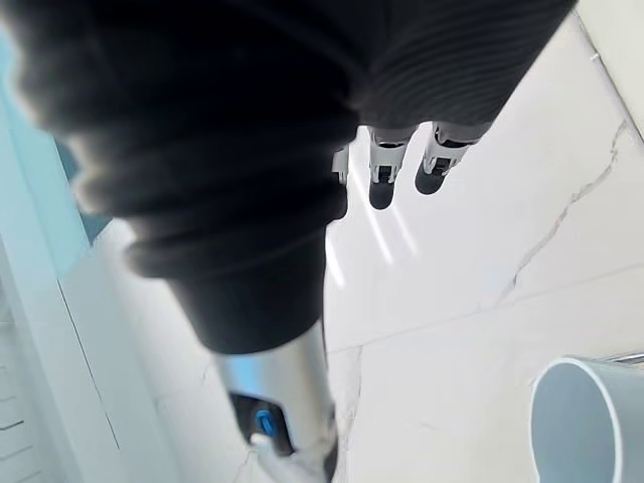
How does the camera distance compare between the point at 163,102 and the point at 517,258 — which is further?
the point at 517,258

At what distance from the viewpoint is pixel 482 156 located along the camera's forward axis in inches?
21.51

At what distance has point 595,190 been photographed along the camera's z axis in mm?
473

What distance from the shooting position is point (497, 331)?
0.533 meters

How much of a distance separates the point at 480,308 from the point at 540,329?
0.092m

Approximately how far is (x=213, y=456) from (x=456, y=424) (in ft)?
2.178

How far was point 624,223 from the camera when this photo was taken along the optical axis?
451 mm

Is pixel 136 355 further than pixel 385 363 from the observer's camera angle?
Yes

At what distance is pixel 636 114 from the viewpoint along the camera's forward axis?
42.9 centimetres

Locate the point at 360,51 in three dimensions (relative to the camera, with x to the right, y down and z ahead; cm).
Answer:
(0.9, -3.9, 5.9)

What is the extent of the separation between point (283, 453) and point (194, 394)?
0.967m

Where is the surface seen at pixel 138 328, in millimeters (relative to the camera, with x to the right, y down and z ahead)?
(-589, 252, 1017)

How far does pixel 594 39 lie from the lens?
17.61 inches

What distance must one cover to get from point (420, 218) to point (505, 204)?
14.4 centimetres

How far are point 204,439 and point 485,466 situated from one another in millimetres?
720

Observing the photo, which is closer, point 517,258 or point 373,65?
point 373,65

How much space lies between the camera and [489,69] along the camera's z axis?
0.065 m

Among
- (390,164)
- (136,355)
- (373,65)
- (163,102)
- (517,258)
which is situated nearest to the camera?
(163,102)

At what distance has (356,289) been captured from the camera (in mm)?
675

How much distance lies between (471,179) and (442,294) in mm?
219

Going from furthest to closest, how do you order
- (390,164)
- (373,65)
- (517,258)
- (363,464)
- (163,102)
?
(363,464)
(517,258)
(390,164)
(373,65)
(163,102)

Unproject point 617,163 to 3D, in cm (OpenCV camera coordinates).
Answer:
(46.6, -13.8, 46.0)

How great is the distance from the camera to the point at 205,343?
0.210 feet
